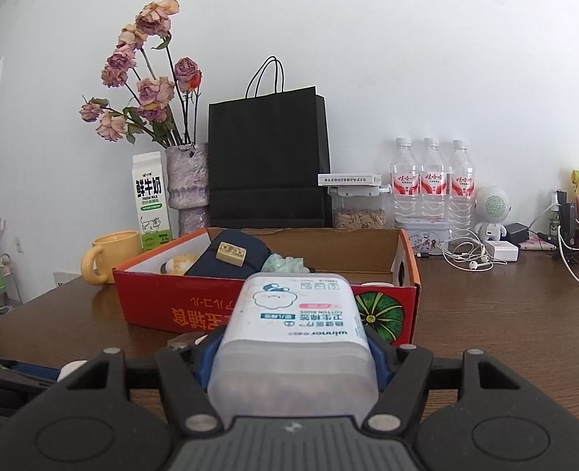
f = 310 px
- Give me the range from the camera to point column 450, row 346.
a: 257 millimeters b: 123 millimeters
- a
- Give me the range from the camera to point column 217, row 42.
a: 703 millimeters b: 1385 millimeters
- a
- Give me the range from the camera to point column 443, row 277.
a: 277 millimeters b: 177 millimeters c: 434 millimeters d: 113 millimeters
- c
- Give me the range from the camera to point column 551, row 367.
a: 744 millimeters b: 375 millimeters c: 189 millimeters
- c
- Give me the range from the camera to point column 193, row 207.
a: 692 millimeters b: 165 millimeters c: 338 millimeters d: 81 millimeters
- a
